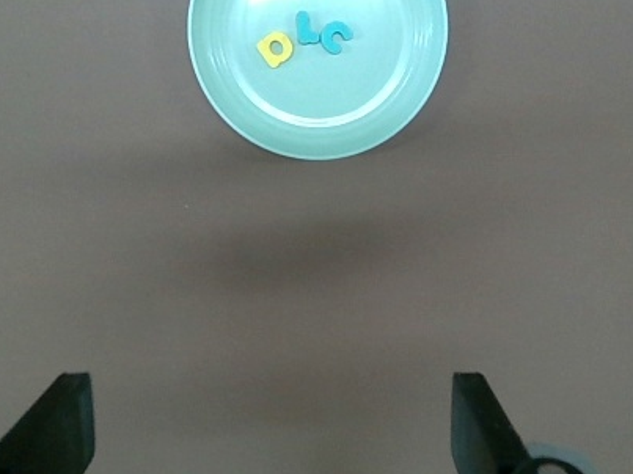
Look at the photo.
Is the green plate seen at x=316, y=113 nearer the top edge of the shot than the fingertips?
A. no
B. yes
B
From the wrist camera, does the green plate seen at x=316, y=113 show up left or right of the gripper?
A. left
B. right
B
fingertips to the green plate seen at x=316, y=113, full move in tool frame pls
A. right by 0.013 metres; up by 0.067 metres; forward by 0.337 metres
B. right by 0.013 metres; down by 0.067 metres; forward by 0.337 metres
A
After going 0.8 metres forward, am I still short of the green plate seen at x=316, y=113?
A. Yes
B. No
B
